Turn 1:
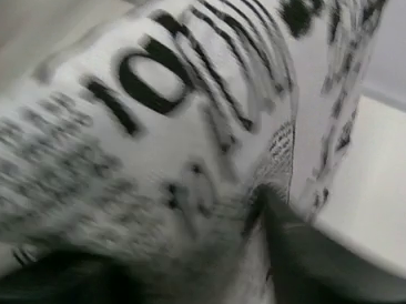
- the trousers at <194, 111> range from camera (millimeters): 102
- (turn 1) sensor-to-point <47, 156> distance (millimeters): 85
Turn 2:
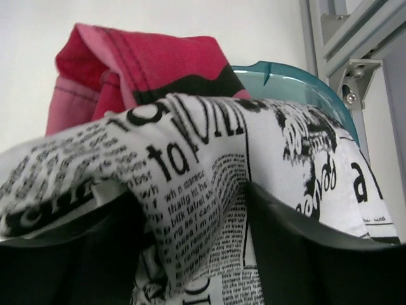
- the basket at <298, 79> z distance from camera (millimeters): 224
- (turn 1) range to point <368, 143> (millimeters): 532
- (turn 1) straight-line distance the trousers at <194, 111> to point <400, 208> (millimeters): 443
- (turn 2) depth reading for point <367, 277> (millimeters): 47
